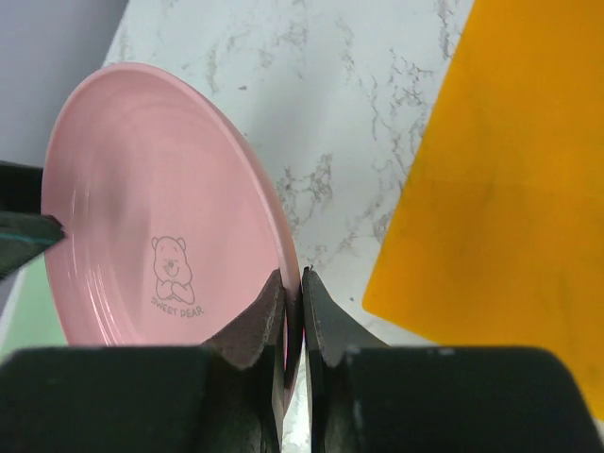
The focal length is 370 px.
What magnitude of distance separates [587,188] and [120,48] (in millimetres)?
625

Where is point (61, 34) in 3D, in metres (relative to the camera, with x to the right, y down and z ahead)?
(-0.367, -0.297, 0.562)

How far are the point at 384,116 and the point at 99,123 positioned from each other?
0.261 m

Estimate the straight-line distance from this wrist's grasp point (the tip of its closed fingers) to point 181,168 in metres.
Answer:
0.073

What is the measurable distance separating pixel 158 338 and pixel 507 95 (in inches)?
12.94

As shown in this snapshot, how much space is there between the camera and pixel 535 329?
27.4 centimetres

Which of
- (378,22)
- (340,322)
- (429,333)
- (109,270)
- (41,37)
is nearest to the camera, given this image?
(340,322)

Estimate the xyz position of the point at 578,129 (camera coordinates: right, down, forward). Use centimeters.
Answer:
(21.5, -7.6, 28.3)

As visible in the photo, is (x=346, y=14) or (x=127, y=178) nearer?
(x=127, y=178)

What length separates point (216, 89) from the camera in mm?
463

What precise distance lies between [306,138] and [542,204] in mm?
227

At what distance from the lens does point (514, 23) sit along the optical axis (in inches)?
12.66

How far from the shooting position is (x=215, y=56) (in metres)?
0.474

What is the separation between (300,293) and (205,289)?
0.071 m

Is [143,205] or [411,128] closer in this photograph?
[143,205]

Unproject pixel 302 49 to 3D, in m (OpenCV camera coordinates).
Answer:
(0.002, -0.202, 0.418)

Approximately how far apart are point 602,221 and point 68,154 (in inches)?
13.97

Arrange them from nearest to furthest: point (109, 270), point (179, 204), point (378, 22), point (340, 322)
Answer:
point (340, 322) → point (179, 204) → point (109, 270) → point (378, 22)

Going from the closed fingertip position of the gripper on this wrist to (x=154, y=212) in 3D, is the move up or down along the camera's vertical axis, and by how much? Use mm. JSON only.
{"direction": "up", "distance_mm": 28}

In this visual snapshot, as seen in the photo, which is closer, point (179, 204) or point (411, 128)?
point (179, 204)

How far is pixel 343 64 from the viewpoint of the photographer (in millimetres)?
391

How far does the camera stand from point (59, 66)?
1.882 ft

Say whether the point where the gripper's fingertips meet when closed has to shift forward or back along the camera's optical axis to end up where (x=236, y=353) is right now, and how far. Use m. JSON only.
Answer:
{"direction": "back", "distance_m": 0.077}

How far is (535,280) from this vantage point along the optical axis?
0.918 feet

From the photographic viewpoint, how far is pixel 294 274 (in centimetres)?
12.4

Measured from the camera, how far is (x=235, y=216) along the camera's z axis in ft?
0.516

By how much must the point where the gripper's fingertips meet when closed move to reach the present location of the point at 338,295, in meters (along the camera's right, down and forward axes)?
(0.038, 0.044, 0.202)
